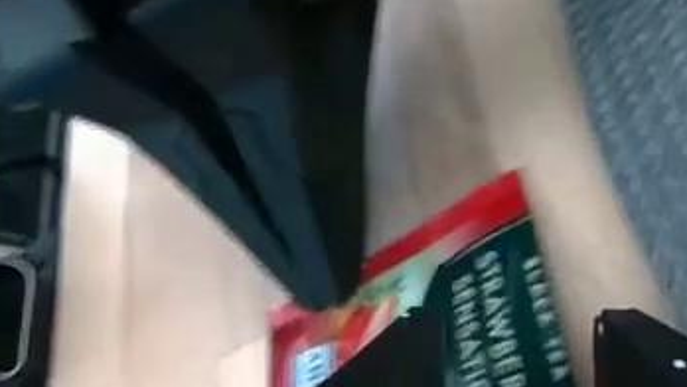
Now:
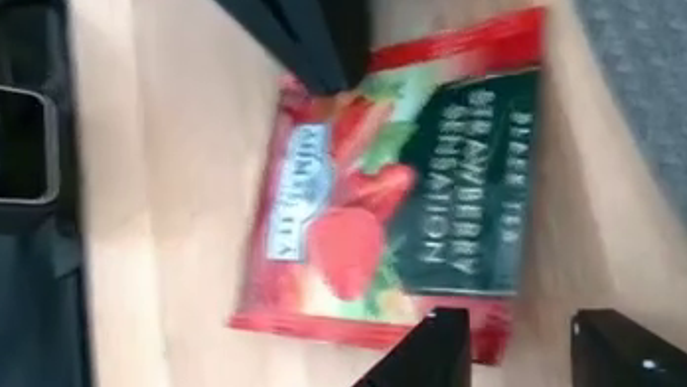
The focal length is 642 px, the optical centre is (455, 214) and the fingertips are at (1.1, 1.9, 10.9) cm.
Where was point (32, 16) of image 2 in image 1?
[27, 179]
